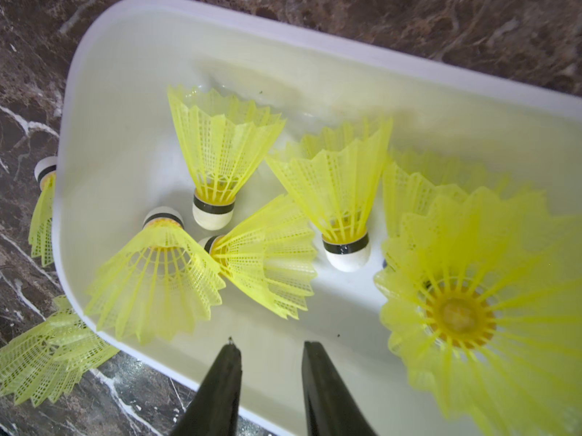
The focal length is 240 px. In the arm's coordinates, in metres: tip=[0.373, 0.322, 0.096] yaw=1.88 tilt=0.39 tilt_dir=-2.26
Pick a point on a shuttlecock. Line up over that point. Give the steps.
Shuttlecock: at (228, 132)
Where the gripper would land: (291, 299)
Offset right in the picture ≈ -0.034 m
Offset up in the picture ≈ 0.087 m
Picture right, in the arm's axes = (cos(yaw), sin(yaw)) = (cos(1.88), sin(1.88)) = (-0.304, 0.953)
Picture up, in the arm's axes = (-sin(yaw), cos(yaw)) = (-0.953, -0.304)
Move = offset right × picture right + offset up × picture up = -0.034 × (-0.304, 0.953) + 0.087 × (-0.953, -0.304) = (-0.073, -0.059) m
Goal = tip + move = (0.373, 0.322) + (-0.073, -0.059) = (0.300, 0.263) m
Length of the move = √((-0.073)² + (-0.059)²) = 0.094 m
Lined up before the move (within 0.02 m)? 0.094 ≥ 0.02, so no
